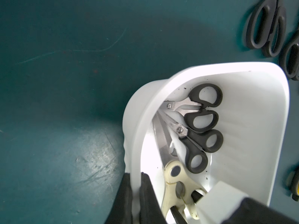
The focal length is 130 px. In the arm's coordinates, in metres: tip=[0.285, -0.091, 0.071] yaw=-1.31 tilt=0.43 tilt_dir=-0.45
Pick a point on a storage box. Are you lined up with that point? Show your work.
Storage box: at (263, 121)
Spot straight below the gripper: (122, 146)
Error right in the picture ≈ 0.143 m
Error up in the picture ≈ 0.031 m
Picture right, in the arm's axes = (cos(yaw), sin(yaw)) = (cos(-1.31), sin(-1.31)) = (0.258, -0.966)
Picture up, in the arm's axes = (-sin(yaw), cos(yaw)) = (0.966, 0.258)
Move = error right · picture right + error up · picture up = 0.143 · (0.258, -0.966) + 0.031 · (0.966, 0.258) = (0.067, -0.130) m
Target = tip + move = (0.285, -0.091) + (0.067, -0.130) = (0.352, -0.221) m
Distance to move = √(0.067² + (-0.130)²) = 0.146 m
Lined up (within 0.02 m)? 0.146 ≥ 0.02, so no
